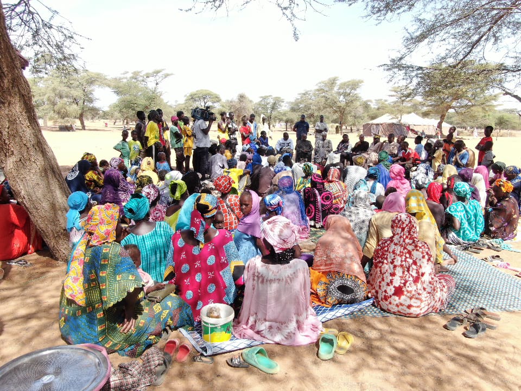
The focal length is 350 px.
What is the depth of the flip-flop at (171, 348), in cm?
321.9
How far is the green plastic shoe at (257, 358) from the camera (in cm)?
308.4
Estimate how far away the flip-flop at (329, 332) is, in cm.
358.6
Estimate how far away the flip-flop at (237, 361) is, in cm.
308.4
